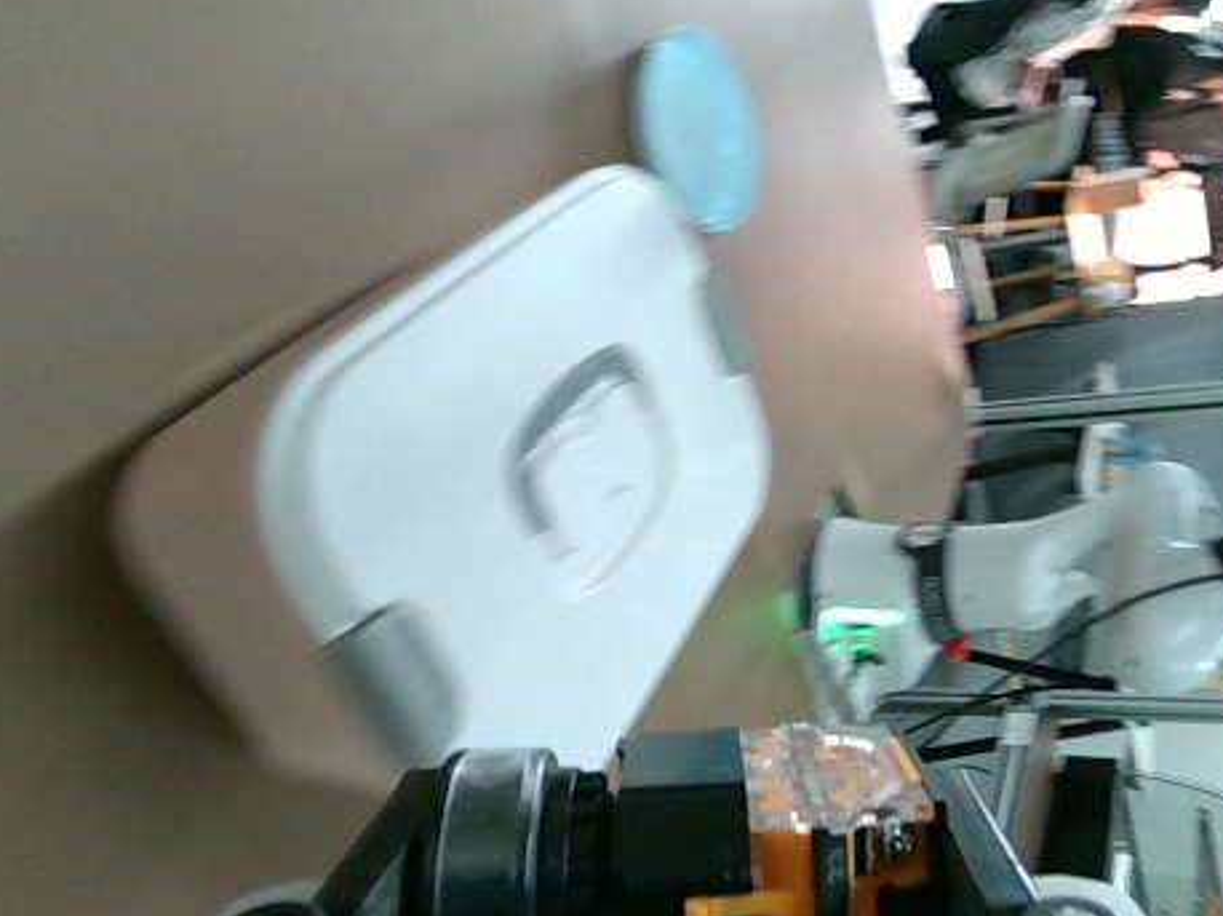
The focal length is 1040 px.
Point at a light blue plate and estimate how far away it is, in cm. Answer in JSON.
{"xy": [692, 124], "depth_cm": 95.2}
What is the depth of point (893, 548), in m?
1.118
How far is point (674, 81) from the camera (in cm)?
92.2
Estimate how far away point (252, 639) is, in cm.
41.6
